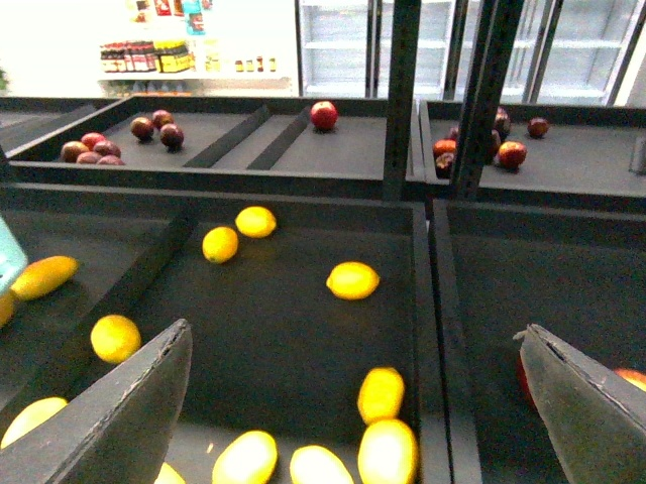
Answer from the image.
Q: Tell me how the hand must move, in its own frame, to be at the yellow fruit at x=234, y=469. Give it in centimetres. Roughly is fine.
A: 11 left; 36 down; 18 forward
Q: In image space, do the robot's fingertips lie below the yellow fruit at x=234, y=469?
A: no
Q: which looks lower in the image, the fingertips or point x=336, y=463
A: point x=336, y=463
